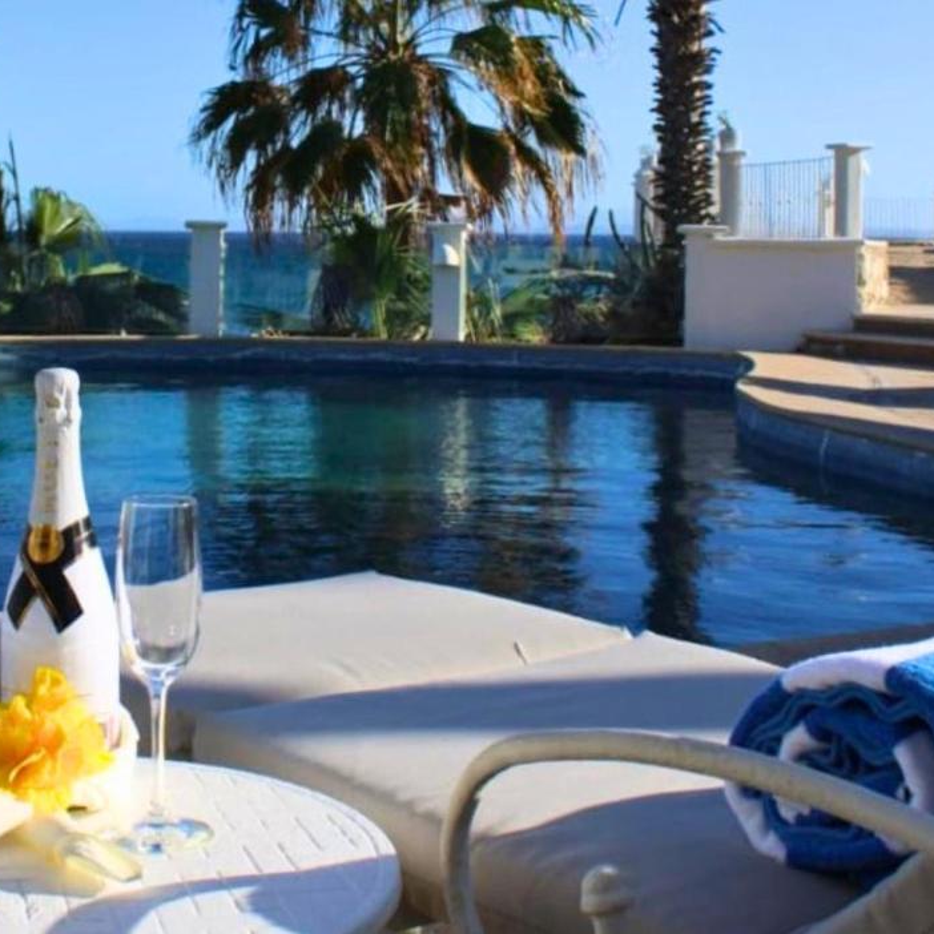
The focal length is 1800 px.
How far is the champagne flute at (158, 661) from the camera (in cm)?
189.7
